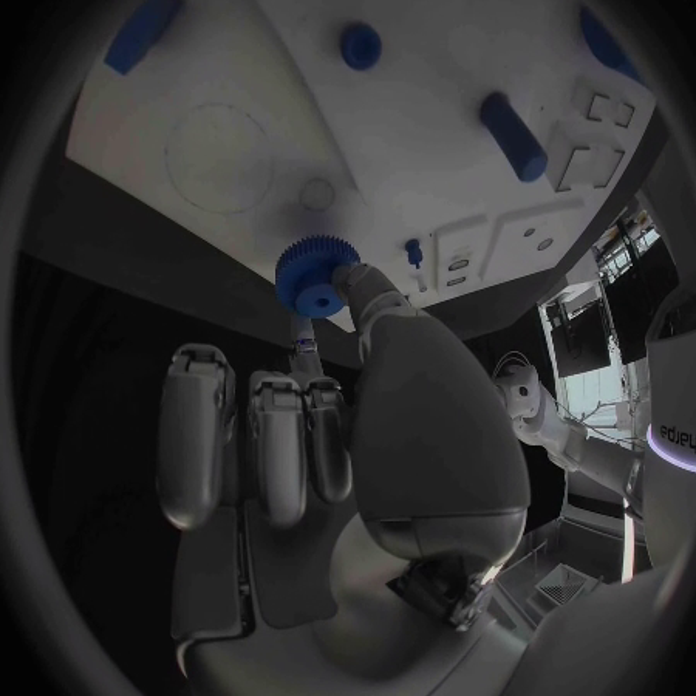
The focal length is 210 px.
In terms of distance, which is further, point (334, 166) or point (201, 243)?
point (201, 243)

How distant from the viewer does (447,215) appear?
149 mm

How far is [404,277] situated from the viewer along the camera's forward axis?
0.757 ft

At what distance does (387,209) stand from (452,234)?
66 millimetres

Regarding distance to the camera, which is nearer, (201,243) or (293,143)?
(293,143)

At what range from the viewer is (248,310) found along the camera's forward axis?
243 millimetres

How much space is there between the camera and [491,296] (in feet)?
1.074

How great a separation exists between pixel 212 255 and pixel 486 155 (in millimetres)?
209

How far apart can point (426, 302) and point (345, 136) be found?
25.9 centimetres

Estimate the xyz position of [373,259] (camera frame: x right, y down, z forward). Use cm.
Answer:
(2.5, -6.9, 19.3)

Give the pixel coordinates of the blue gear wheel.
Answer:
[311, 277]

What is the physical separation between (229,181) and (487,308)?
18.40 inches

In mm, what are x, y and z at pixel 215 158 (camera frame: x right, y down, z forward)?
(-71, -82, 81)

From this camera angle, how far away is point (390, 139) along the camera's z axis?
82mm

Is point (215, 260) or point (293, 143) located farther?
point (215, 260)

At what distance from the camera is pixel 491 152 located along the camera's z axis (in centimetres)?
8.3

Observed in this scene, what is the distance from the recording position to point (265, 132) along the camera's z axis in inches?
3.07

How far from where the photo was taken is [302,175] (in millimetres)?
106
